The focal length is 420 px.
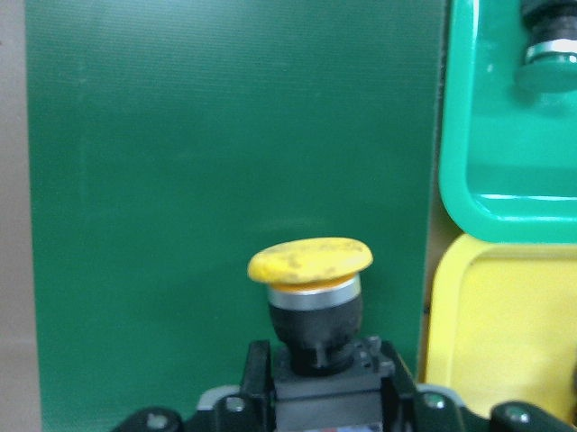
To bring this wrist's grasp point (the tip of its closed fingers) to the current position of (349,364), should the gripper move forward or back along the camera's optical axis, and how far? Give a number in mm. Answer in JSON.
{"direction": "back", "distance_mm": 24}

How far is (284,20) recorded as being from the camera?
15.2 cm

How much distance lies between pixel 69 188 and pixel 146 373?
75 millimetres

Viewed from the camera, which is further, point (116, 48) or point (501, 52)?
point (501, 52)

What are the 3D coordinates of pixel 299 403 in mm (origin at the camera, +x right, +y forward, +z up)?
(2, 129, -59)

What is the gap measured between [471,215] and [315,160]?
4.05 inches

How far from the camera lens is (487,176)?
24.4cm

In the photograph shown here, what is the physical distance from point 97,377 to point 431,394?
0.395 ft

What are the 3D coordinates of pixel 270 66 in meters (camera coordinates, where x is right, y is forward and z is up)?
(-0.009, 0.153, 0.054)

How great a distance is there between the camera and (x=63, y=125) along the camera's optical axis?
14.5cm

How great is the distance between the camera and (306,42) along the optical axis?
0.153 m

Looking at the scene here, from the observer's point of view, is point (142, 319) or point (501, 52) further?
point (501, 52)

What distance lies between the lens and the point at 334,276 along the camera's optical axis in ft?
0.426

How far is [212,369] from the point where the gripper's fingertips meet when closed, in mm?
43

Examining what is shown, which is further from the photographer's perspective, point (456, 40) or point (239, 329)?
point (456, 40)

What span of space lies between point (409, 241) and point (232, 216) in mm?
72

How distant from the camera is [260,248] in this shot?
0.160 metres

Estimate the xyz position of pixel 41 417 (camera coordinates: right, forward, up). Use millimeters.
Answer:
(-95, 156, -77)

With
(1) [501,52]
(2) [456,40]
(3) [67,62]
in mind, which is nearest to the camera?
(3) [67,62]

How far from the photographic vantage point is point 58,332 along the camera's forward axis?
0.153 m

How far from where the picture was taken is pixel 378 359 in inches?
5.48

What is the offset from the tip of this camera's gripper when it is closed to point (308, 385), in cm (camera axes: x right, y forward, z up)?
(-0.6, -3.0, 0.6)

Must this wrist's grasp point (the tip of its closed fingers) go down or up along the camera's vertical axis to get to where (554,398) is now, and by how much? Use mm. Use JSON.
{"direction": "down", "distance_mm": 61}

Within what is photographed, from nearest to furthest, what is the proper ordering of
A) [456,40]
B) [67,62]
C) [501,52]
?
[67,62], [456,40], [501,52]

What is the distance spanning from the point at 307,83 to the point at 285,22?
23 millimetres

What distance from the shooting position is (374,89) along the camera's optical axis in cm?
15.9

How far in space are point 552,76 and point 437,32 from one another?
0.098 metres
